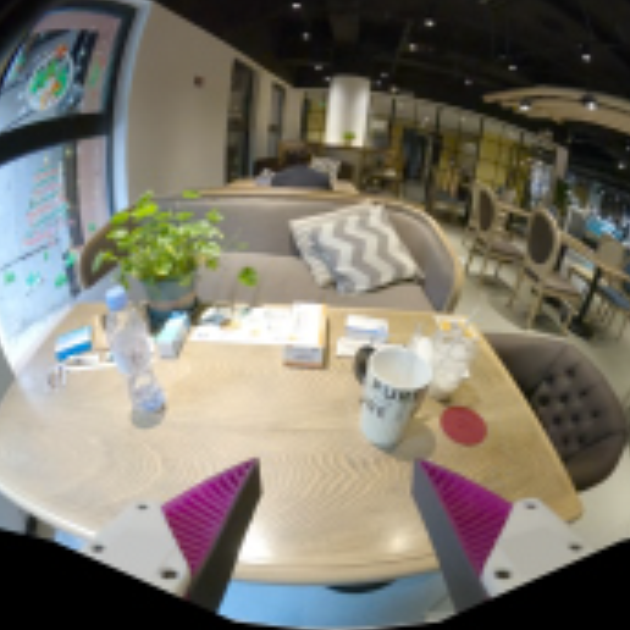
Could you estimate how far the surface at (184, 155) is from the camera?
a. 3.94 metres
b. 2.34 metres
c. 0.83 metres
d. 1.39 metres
b
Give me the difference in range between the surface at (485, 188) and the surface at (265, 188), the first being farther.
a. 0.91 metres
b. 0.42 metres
a
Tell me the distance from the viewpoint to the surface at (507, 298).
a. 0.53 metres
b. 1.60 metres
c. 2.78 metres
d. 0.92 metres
c
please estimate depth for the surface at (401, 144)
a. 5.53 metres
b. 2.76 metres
a
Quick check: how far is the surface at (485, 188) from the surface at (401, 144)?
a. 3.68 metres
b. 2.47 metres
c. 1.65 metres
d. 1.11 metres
a
